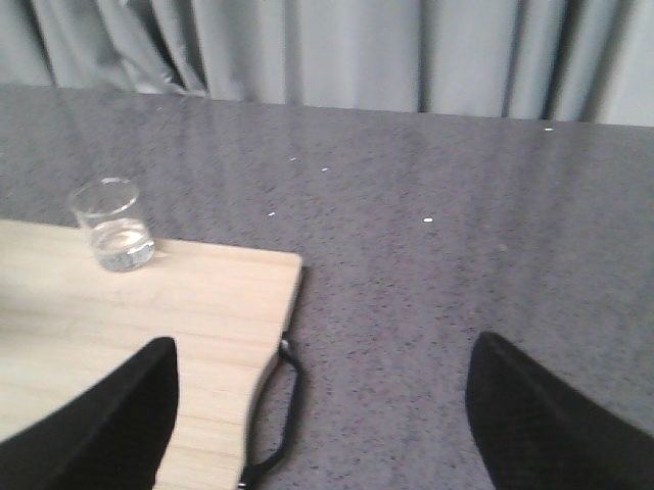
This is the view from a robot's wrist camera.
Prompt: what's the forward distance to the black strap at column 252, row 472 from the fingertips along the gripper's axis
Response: 12.0 cm

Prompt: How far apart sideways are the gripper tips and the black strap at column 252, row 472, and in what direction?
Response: Left by 4.3 cm

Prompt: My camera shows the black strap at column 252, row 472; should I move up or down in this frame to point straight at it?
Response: Down

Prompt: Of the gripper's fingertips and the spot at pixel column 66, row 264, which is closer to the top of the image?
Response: The spot at pixel column 66, row 264

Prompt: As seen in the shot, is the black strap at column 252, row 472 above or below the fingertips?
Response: Below

